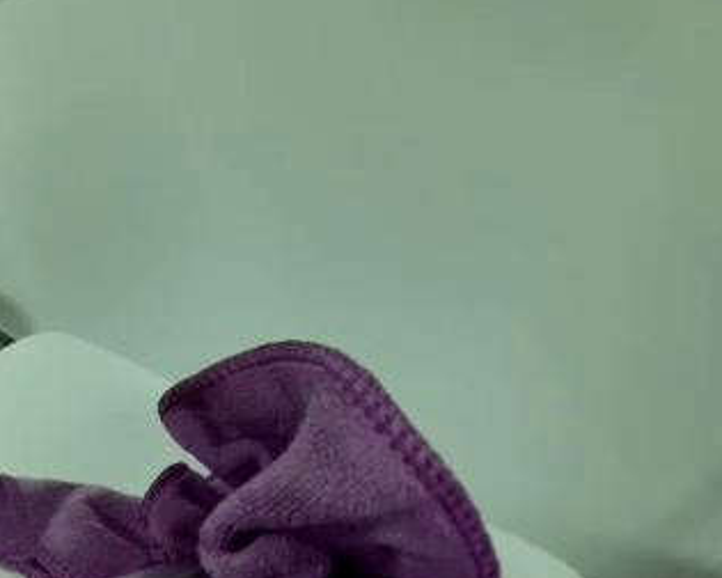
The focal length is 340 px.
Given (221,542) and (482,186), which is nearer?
(221,542)

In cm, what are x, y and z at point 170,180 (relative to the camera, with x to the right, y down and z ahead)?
(-21.1, -13.9, 37.4)

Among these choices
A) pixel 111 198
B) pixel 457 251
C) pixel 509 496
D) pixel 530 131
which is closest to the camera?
pixel 530 131

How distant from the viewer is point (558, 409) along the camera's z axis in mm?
312

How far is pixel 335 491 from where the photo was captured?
0.07 metres

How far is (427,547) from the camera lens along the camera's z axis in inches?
2.86

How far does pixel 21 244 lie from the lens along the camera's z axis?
545 mm

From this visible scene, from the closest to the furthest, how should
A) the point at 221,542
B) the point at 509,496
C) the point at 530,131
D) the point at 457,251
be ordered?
1. the point at 221,542
2. the point at 530,131
3. the point at 457,251
4. the point at 509,496

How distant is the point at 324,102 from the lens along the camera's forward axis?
11.77 inches

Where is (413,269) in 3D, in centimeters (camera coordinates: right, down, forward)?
(4.7, -1.8, 32.4)

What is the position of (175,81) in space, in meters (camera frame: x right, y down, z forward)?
(-0.177, -0.233, 0.328)

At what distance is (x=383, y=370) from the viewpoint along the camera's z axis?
1.203 feet

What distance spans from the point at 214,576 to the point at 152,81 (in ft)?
1.49

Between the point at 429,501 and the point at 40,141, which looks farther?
the point at 40,141

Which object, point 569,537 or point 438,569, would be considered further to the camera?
point 569,537

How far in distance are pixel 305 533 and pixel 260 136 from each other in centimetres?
33.8

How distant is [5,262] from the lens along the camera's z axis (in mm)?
604

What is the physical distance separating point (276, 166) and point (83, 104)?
1.032 feet

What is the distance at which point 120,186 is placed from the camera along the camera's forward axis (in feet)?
1.32

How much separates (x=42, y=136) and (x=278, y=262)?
18.61 inches

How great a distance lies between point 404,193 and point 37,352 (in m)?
0.31

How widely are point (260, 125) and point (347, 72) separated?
0.305 feet

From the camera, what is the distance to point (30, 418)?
0.13 metres
